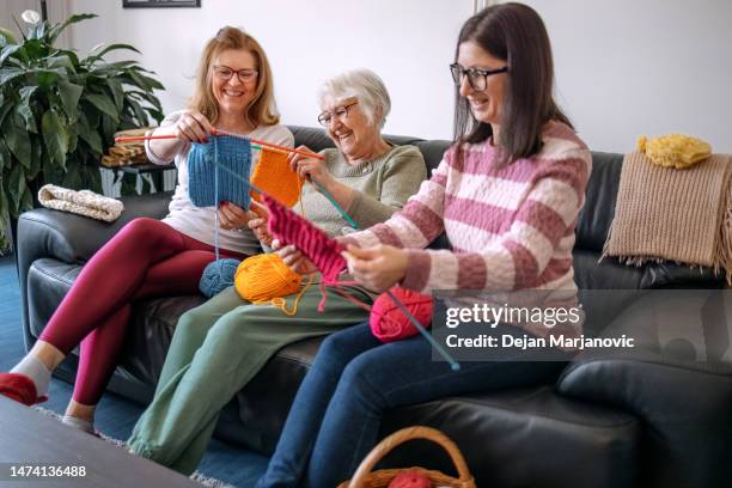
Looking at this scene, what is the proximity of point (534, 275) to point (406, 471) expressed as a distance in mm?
408

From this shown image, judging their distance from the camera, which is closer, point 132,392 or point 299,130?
point 132,392

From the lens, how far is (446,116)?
2691 millimetres

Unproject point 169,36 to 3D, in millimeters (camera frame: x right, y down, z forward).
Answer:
(-898, -947, 3506)

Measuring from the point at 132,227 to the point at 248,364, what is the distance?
494 millimetres

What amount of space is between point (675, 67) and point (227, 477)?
164 centimetres

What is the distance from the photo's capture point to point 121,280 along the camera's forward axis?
1.84m

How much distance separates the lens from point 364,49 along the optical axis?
284 cm

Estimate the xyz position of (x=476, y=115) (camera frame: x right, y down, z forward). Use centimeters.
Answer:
(20, -24, 141)

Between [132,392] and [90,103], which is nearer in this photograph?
[132,392]

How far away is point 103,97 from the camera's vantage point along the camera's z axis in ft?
8.82

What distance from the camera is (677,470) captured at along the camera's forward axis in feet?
4.43

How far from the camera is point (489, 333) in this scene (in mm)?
1412

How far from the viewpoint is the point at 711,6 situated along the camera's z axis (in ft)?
6.92

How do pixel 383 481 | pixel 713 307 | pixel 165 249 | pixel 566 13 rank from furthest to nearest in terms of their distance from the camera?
pixel 566 13, pixel 165 249, pixel 713 307, pixel 383 481

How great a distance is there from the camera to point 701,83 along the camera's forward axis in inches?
84.9

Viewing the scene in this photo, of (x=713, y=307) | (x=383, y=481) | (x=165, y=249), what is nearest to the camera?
(x=383, y=481)

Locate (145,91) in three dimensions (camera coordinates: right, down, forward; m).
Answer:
(-0.86, -0.60, 3.01)

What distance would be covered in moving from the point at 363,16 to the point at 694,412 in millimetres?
1965

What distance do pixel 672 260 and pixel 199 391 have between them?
1.11m

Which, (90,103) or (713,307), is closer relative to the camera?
(713,307)

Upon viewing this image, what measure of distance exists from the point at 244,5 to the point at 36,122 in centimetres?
104

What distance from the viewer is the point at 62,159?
2.52 meters
